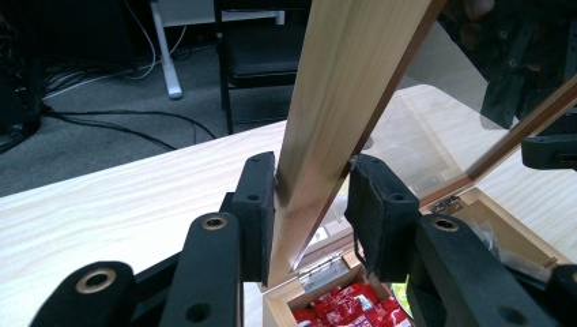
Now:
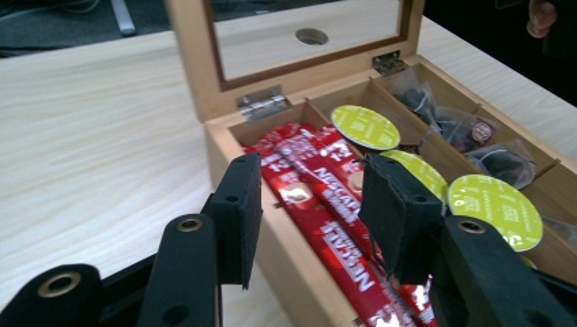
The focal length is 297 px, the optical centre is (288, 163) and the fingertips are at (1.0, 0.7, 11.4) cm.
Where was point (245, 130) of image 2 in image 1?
[302, 300]
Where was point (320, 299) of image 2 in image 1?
out of view
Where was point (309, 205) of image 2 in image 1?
out of view
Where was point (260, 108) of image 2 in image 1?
[317, 271]
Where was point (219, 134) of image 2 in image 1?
[277, 308]
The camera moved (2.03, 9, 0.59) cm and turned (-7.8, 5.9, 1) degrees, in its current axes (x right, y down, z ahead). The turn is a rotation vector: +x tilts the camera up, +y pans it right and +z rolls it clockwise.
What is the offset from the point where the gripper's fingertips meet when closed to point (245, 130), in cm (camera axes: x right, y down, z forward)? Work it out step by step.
In image 1: (302, 300)
Lens distortion: small
With the camera's turn undone = (302, 300) rotated by (7.8, -5.9, -1) degrees = (273, 254)
Disparity in y = 254 - 130 = 124 px
Pixels from centre = 254 - 163 = 91 px
Depth = (focal length × move down - pixels from centre × move ahead) / disparity = (297 × 9 - 91 × 0.59) / 124 = (2673 - 53.69) / 124 = 2619.31 / 124 = 21.1 cm
Right of the camera = (x - centre x) × depth / focal length = (245 - 288) × 21.1 / 297 = -3.1 cm
Down from the camera = (y - centre y) × depth / focal length = (130 - 163) × 21.1 / 297 = -2.3 cm
From the fingertips = (right, down, depth) - fingertips = (-3.1, -2.3, 21.1) - (1.0, 0.7, 11.4) = (-4.1, -3.0, 9.7) cm
If I closed now, would that point be between the fingertips? no
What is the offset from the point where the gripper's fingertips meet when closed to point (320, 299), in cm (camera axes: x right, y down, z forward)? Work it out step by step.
In image 1: out of view, so can't triangulate
Depth ≈ 13.8 cm
Right of the camera = (x - centre x) × depth / focal length = (320 - 288) × 13.8 / 297 = 1.5 cm
Down from the camera = (y - centre y) × depth / focal length = (299 - 163) × 13.8 / 297 = 6.3 cm
From the fingertips = (right, down, depth) - fingertips = (1.5, 6.3, 13.8) - (1.0, 0.7, 11.4) = (0.5, 5.6, 2.4) cm
If I closed now, would that point be between the fingertips? no
